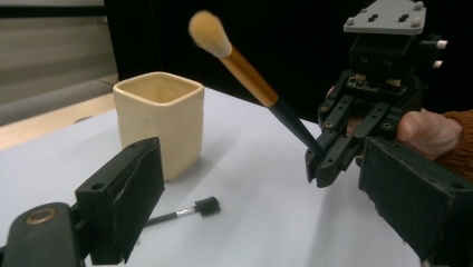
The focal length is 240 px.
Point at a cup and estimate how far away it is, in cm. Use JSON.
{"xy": [162, 96], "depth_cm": 33.0}
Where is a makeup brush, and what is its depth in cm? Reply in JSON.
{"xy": [205, 28], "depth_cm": 6.6}
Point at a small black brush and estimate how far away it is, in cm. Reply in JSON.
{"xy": [208, 207], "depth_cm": 27.3}
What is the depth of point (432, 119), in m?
0.212
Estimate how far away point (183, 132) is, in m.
0.278
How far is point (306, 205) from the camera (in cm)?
29.9
